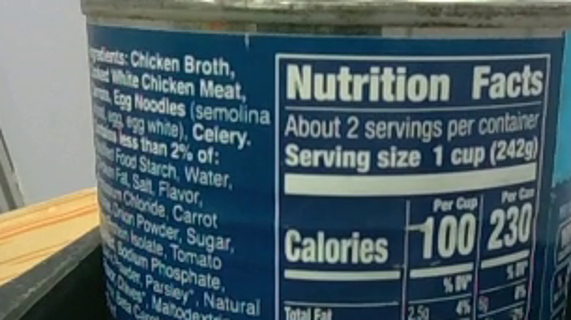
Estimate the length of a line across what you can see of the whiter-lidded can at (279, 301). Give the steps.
True span: about 6.8 cm
Edges: (110, 300), (565, 304)
Span in the image = sqrt((565 - 110)^2 + (304 - 300)^2) = 455 px
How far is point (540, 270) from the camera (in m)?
0.102
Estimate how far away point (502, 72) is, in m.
0.090
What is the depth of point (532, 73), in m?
0.093
